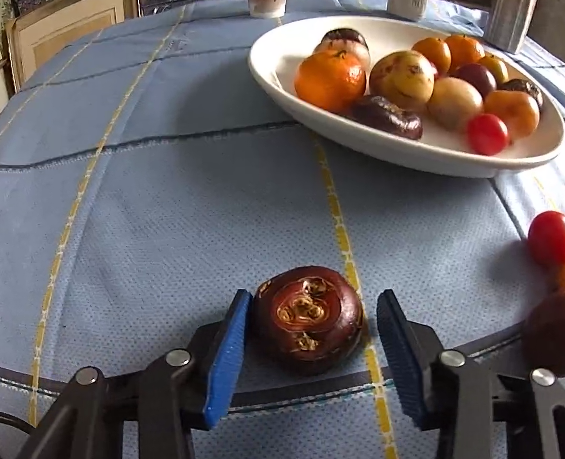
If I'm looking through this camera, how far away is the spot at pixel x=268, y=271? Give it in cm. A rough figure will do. It's about 14 cm away.
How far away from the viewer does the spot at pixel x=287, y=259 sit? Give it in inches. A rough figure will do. Somewhere near 6 in.
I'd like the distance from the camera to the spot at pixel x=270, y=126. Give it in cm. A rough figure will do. 21 cm from the camera.
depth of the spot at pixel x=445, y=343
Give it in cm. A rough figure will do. The camera is 12 cm from the spot at pixel x=445, y=343.
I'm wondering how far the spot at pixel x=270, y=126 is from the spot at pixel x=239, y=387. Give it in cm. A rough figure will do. Around 16 cm.
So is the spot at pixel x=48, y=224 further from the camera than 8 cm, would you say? Yep
